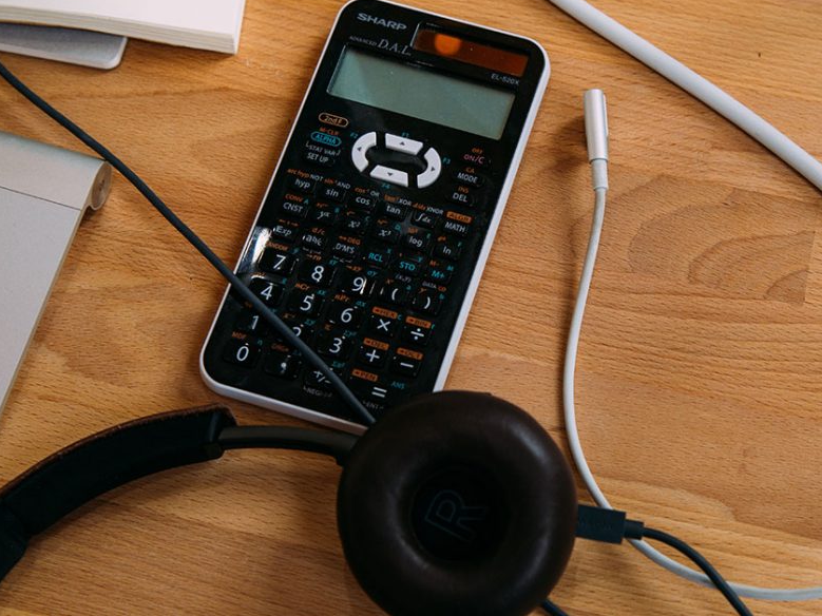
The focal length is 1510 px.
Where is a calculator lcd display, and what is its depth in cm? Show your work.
Position in the image: (421, 94)
Edge pixels: (337, 72), (508, 115)
Span in pixels = √((508 − 337)² + (115 − 72)²) = 176 px
True span ≈ 6.7 cm
Depth = focal length × true span ÷ span in pixels = 1510 × 6.7 ÷ 176 = 57.5 cm
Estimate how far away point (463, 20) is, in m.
0.592
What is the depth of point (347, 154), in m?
0.563
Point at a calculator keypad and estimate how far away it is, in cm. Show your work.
Position in the image: (347, 292)
Edge pixels: (250, 387), (452, 208)
Span in pixels = √((452 − 250)² + (387 − 208)²) = 270 px
True span ≈ 9.7 cm
Depth = focal length × true span ÷ span in pixels = 1510 × 9.7 ÷ 270 = 54.2 cm
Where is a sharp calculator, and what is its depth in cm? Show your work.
Position in the image: (379, 211)
Edge pixels: (288, 412), (466, 23)
Span in pixels = √((466 − 288)² + (412 − 23)²) = 428 px
True span ≈ 15.7 cm
Depth = focal length × true span ÷ span in pixels = 1510 × 15.7 ÷ 428 = 55.4 cm
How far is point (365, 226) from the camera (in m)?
0.551
